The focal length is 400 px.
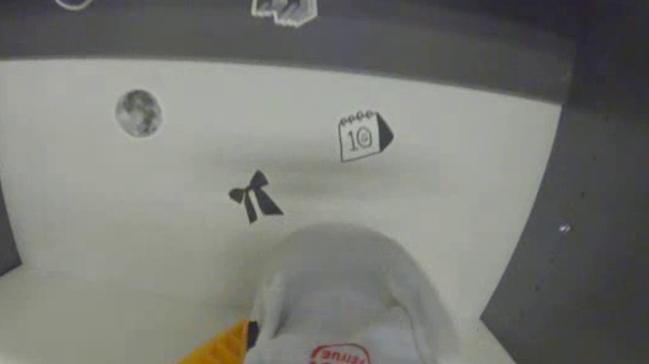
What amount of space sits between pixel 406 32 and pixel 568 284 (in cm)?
23.6

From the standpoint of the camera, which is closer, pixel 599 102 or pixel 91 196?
pixel 599 102

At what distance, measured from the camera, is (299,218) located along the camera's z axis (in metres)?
0.31

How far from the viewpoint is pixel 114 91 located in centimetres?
26.3

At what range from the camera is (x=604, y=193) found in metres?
0.22

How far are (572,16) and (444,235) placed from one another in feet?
0.78

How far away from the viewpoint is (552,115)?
28.2cm

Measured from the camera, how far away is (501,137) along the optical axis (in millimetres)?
290

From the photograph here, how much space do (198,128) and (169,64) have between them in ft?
0.19

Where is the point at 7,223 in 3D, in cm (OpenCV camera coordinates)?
(-31.5, 5.1, 30.0)

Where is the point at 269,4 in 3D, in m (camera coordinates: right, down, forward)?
(-0.035, -0.140, 0.247)

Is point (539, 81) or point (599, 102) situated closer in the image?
point (599, 102)

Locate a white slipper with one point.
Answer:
(344, 335)

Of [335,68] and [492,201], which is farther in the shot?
[492,201]

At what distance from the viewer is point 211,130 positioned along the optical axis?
281 millimetres

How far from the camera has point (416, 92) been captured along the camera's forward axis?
0.28m

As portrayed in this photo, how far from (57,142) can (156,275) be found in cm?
16.4

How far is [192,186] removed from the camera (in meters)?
0.30
